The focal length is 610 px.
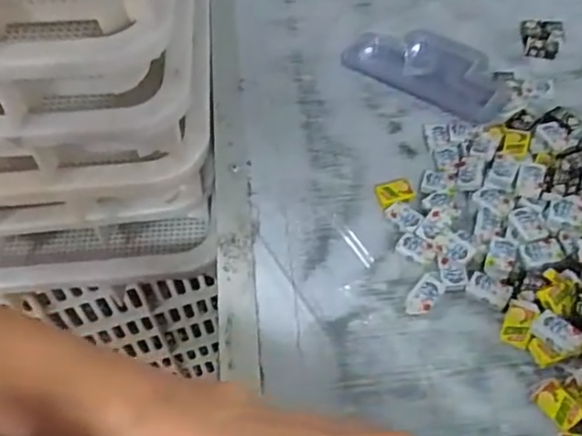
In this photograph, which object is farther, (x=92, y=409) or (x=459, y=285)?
(x=459, y=285)

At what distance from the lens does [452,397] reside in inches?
14.15

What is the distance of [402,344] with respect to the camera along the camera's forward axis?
1.248 ft

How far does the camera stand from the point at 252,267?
1.390 ft

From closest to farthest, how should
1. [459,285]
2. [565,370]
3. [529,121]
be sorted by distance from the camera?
[565,370] < [459,285] < [529,121]

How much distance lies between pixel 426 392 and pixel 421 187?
15.3 cm

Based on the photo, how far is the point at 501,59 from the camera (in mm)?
540

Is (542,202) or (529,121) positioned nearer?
(542,202)

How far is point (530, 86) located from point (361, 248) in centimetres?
21.4

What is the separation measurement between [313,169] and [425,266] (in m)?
0.116

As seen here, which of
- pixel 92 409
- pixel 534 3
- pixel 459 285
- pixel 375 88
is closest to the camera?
pixel 92 409

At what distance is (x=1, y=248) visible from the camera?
611 mm

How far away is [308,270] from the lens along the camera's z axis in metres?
0.419

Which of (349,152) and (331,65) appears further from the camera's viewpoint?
(331,65)

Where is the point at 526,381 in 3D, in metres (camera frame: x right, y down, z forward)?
(0.139, 0.097, 0.362)

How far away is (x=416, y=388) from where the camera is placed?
36.3cm

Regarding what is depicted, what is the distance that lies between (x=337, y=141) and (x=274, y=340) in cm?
17.7

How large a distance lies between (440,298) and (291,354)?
0.335 feet

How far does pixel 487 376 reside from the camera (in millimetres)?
366

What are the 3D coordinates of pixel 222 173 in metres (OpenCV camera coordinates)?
(-0.054, -0.035, 0.484)

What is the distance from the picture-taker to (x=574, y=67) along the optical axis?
52.9 centimetres

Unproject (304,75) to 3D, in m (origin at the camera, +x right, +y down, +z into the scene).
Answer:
(0.012, -0.126, 0.543)

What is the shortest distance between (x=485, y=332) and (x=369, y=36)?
11.80 inches
